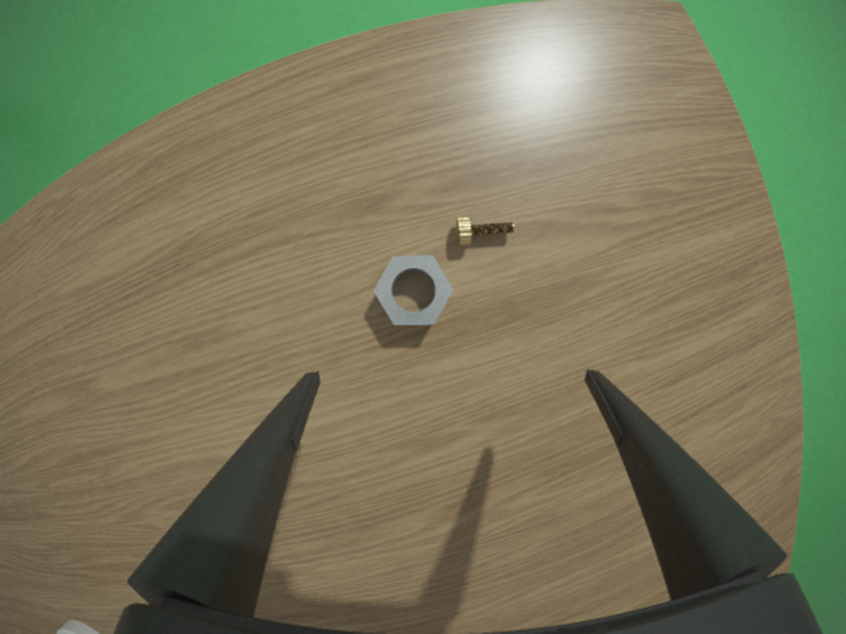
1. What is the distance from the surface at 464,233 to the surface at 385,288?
4.6 centimetres.
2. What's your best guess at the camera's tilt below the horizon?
88°.
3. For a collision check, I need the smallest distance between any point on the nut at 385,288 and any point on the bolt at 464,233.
1.5 centimetres.
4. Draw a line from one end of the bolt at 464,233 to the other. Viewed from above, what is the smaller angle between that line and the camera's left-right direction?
6°.
